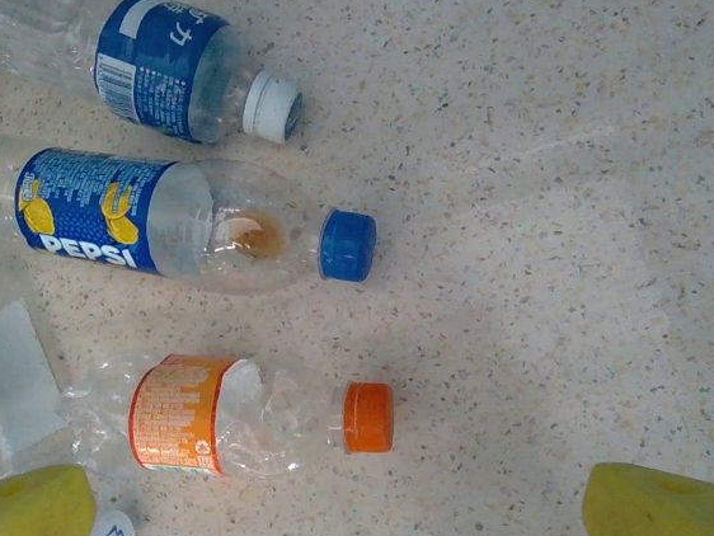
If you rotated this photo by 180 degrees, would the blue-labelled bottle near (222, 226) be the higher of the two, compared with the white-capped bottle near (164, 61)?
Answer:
yes
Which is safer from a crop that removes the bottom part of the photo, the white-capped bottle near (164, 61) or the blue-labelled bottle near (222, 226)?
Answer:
the white-capped bottle
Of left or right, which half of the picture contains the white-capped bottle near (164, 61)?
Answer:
left
